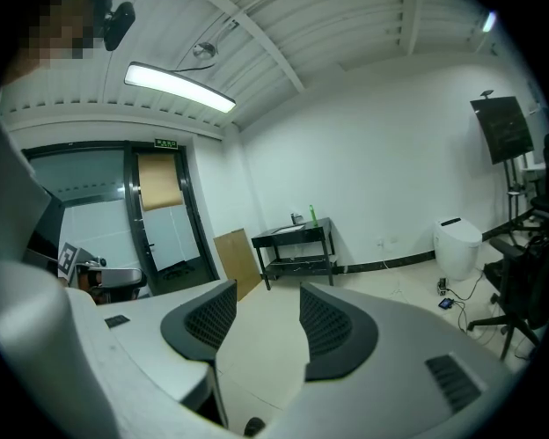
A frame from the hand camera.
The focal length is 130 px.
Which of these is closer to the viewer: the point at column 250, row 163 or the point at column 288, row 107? The point at column 288, row 107.
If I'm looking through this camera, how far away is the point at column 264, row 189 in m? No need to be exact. 2.1 meters.
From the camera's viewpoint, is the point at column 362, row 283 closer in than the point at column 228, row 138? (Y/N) Y.
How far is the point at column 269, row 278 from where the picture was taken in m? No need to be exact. 2.2 meters.
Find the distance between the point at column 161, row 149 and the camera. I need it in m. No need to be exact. 1.5 meters.
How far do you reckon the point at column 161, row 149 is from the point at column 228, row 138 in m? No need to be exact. 1.1 meters.
